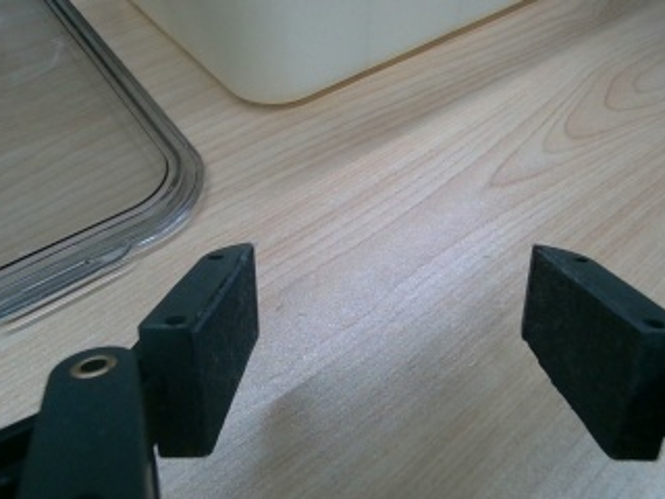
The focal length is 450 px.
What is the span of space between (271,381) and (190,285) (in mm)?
51

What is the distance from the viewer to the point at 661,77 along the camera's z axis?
20.0 cm

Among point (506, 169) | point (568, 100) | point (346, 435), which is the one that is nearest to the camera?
point (346, 435)

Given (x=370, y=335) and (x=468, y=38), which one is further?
(x=468, y=38)

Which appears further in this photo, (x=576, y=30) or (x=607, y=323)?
(x=576, y=30)

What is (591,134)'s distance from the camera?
177 mm

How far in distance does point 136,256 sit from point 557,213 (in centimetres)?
14.1

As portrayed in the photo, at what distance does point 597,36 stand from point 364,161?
154mm

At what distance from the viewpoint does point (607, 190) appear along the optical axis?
158mm

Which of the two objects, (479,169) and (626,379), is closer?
(626,379)

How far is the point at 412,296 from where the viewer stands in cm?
13.4

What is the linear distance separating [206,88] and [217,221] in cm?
8.1

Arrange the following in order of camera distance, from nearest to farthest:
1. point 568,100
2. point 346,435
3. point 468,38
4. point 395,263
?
point 346,435 → point 395,263 → point 568,100 → point 468,38

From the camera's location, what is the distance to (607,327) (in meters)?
0.07

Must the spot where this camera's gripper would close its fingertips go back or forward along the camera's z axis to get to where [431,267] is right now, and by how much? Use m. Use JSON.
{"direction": "forward", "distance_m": 0.028}

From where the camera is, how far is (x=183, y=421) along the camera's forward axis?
0.07 meters

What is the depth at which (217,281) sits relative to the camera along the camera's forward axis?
0.259 feet

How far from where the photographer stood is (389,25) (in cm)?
19.1

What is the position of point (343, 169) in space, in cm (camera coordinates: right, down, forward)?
(0.4, -3.0, 16.9)

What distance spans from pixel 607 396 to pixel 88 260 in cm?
14.3

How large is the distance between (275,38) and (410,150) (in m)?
0.07

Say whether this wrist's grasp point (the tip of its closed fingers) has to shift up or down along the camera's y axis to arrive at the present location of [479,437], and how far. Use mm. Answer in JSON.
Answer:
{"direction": "down", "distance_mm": 38}

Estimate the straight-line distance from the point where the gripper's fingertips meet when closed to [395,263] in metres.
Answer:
0.03

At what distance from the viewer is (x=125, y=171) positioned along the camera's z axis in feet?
0.56

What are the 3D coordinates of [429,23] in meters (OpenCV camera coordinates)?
(0.044, -0.104, 0.205)

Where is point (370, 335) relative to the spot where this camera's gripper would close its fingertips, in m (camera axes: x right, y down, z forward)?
(-0.003, 0.017, 0.014)

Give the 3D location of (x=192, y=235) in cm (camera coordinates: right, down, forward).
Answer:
(-4.6, -0.4, 15.1)
